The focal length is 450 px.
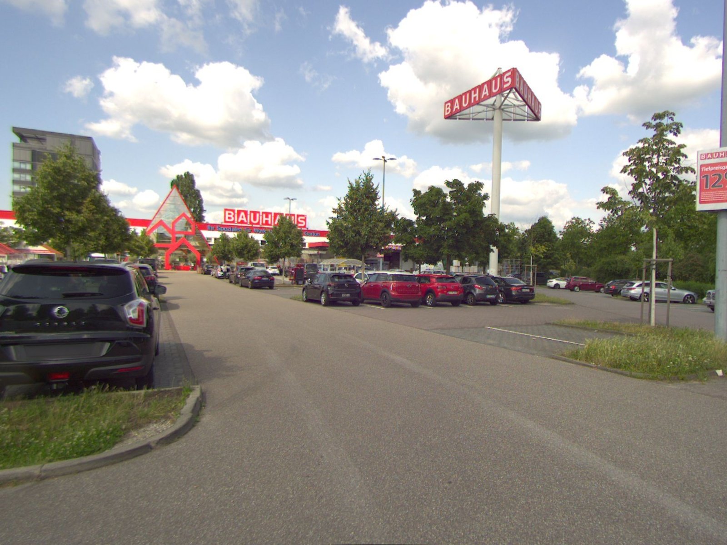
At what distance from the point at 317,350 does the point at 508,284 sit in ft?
56.3

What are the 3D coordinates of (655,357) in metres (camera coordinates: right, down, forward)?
(4.73, 1.31, 7.04)

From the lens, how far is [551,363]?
7348mm

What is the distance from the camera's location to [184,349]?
816cm

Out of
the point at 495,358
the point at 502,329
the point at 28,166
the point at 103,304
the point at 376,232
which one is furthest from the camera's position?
the point at 376,232

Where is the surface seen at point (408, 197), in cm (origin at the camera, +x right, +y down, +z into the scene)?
(293, -468, 2897)

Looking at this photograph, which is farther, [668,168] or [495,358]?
[668,168]

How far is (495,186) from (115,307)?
4713 centimetres

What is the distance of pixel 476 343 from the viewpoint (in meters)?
9.18

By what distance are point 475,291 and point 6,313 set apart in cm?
1946

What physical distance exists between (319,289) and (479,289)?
26.0 feet

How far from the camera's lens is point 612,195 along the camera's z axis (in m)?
12.5

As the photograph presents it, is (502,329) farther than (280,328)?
Yes

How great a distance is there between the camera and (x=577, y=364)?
729 centimetres

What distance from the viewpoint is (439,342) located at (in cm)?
917

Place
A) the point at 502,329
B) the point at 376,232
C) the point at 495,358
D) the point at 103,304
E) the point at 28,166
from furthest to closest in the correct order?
the point at 376,232
the point at 28,166
the point at 502,329
the point at 495,358
the point at 103,304

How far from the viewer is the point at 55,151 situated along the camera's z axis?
59.6ft

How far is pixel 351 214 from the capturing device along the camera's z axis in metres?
24.2

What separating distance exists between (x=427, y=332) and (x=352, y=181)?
14.7 meters

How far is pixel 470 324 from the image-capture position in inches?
501

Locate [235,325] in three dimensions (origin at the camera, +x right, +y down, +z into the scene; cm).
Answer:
(-316, 127, 1120)

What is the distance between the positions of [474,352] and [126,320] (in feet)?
18.6

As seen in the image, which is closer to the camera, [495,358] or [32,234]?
[495,358]
